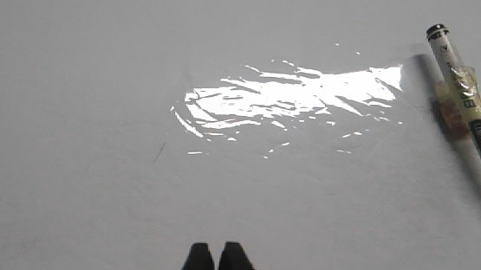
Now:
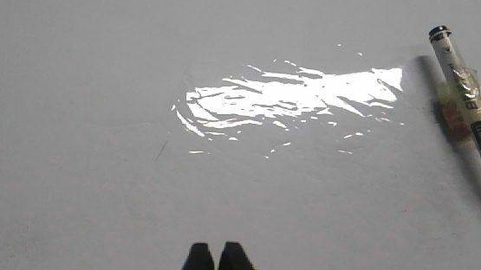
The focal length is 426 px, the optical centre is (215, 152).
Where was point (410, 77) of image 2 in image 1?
[408, 76]
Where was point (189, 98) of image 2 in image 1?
[187, 99]
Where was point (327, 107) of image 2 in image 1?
[325, 107]
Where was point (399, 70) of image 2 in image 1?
[397, 69]
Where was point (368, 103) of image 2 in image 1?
[367, 102]
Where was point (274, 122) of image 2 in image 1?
[272, 122]
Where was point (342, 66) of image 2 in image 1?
[340, 65]
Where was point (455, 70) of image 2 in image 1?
[453, 68]
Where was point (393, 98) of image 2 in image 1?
[392, 97]
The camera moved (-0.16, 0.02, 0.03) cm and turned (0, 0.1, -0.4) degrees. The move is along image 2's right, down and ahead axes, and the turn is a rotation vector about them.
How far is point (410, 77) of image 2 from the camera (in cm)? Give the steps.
In image 1: (408, 76)
Lens distortion: small
Without the rotation = (408, 76) rotated by (0, -0.1, 0.4) degrees = (408, 77)
Disparity in x = 408 - 410 = -2 px, too small to triangulate
Estimated depth ~ 33.0 cm
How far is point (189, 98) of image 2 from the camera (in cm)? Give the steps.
In image 1: (187, 99)
Lens distortion: small
Without the rotation = (187, 99) rotated by (0, -0.1, 0.4) degrees = (187, 99)
Disparity in x = 187 - 189 = -2 px, too small to triangulate
Estimated depth ~ 31.2 cm
